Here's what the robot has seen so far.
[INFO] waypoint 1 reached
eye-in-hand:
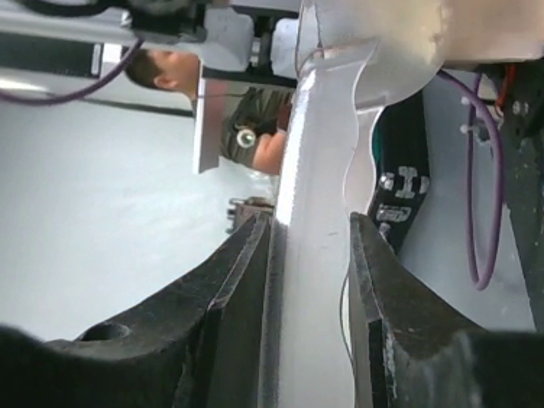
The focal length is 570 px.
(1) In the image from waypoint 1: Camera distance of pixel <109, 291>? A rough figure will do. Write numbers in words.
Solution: two hundred eighty-eight centimetres
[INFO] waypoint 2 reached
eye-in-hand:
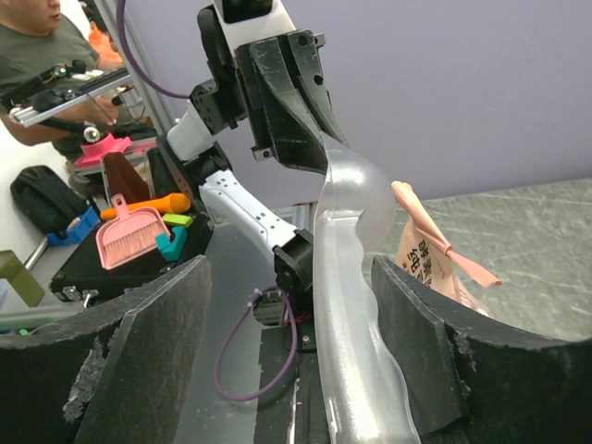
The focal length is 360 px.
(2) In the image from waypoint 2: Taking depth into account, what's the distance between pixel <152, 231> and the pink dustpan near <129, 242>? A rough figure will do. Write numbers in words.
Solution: five centimetres
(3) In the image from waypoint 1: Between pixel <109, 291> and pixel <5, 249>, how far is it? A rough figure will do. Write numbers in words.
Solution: fifty-eight centimetres
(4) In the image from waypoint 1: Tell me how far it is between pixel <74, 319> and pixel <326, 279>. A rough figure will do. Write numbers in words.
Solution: two hundred eighty-five centimetres
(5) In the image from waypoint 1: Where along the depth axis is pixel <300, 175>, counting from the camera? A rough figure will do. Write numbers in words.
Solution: fifteen centimetres
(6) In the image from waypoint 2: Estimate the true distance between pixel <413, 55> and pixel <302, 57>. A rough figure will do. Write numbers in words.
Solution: forty-seven centimetres
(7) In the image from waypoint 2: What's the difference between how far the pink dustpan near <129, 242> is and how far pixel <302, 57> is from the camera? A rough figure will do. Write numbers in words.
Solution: forty-nine centimetres
